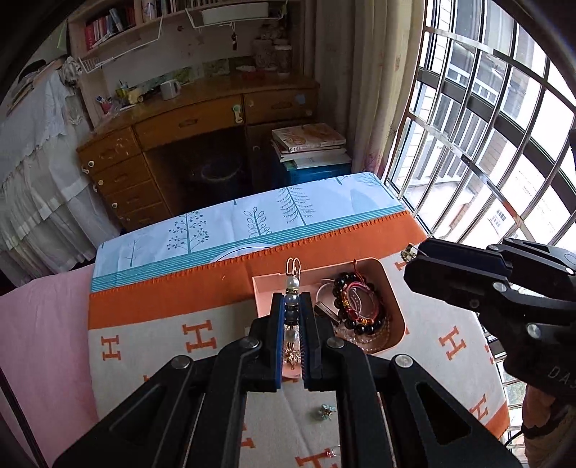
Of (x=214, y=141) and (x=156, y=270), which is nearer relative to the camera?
(x=156, y=270)

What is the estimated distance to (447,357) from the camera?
0.789ft

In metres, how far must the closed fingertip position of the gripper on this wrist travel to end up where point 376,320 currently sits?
0.192

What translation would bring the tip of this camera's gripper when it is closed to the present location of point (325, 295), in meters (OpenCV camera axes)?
(0.055, 0.037, 0.172)

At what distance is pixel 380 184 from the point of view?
1.519 feet

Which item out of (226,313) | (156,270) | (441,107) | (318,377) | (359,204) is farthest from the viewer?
(441,107)

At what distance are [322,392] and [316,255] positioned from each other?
0.207 m

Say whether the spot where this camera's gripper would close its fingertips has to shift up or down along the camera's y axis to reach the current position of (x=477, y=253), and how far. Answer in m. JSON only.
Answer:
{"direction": "up", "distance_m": 0.030}

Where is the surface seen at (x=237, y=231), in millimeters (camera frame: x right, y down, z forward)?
(-86, -22, 384)

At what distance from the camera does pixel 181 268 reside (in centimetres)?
34.0

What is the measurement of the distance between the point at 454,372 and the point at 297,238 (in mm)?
350

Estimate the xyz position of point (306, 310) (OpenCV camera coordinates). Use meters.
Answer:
(0.009, 0.032, 0.102)

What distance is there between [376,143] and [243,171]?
811mm

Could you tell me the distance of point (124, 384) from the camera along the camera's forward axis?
8.59 inches

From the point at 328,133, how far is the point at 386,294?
732mm

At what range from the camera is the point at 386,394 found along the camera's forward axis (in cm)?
6.1

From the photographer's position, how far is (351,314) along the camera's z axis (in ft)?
0.826

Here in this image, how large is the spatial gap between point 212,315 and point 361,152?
686 millimetres

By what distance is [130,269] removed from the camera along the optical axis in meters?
0.336

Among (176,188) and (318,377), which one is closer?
(318,377)

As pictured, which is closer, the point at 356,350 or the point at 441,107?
the point at 356,350

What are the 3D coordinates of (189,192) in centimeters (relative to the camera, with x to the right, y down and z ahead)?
(-61.1, -32.7, 127.7)

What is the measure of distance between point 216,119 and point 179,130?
0.171m

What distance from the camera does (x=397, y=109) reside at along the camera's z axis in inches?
19.08

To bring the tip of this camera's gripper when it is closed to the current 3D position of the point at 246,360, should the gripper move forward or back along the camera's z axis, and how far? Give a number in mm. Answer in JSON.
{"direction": "back", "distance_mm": 58}

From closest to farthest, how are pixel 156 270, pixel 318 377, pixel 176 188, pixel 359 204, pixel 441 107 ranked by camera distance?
pixel 318 377
pixel 156 270
pixel 359 204
pixel 441 107
pixel 176 188

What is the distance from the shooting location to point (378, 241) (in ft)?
1.203
